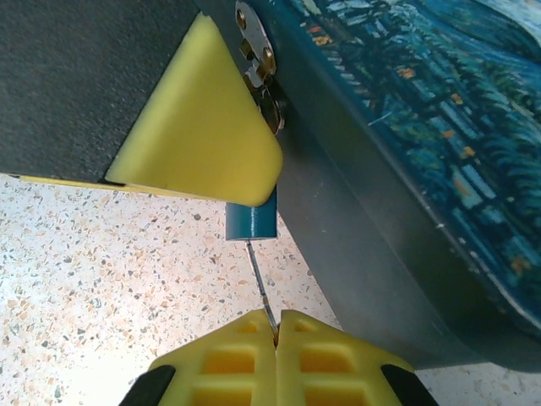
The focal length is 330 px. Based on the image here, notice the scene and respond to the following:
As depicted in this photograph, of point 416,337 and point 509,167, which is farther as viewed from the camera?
point 416,337

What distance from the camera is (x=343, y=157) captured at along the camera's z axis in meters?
0.07

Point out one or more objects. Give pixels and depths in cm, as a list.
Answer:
- key [251,227]: 8.5 cm

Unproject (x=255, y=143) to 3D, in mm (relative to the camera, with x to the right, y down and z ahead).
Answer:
(-4, -14, 75)

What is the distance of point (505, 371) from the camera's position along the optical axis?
4.81 inches

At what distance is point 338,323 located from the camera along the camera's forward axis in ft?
0.45

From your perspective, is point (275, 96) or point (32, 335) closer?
point (275, 96)

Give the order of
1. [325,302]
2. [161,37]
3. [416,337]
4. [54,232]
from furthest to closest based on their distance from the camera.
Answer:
[54,232] → [325,302] → [416,337] → [161,37]

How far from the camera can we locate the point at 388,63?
0.232 ft

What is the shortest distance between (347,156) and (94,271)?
146mm

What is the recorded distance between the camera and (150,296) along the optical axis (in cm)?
15.4

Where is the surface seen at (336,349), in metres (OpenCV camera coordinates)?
(0.014, 0.031, 0.071)

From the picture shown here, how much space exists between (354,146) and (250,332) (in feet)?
0.16

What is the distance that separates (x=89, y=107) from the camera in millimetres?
57

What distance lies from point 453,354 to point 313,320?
0.03 m

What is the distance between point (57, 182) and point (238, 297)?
0.10 m

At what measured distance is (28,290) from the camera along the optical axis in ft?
0.54

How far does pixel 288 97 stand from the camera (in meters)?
0.09
